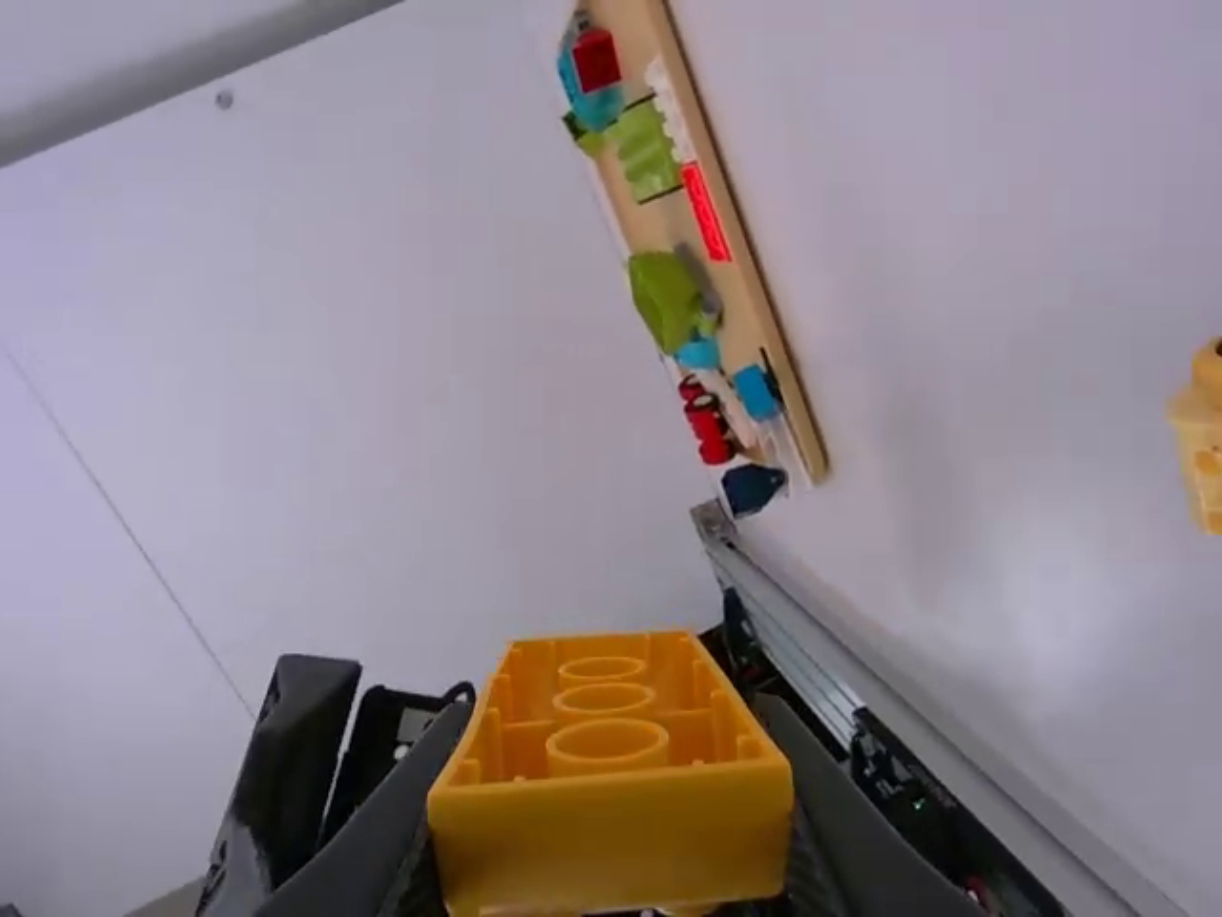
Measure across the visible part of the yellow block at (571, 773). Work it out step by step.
Real span ≈ 3.5 cm
Edges: (439, 776), (788, 770)
Span in pixels = √((788 - 439)² + (776 - 770)²) = 349 px
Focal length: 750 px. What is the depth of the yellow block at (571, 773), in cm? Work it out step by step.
Distance from the camera = focal length × real span / span in pixels = 750 × 3.5 / 349 = 7.5 cm
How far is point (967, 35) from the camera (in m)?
0.238
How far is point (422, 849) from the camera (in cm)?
7.4
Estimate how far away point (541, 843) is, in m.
0.073
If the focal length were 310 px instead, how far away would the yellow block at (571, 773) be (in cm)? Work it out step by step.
Distance from the camera = focal length × real span / span in pixels = 310 × 3.5 / 349 = 3.1 cm
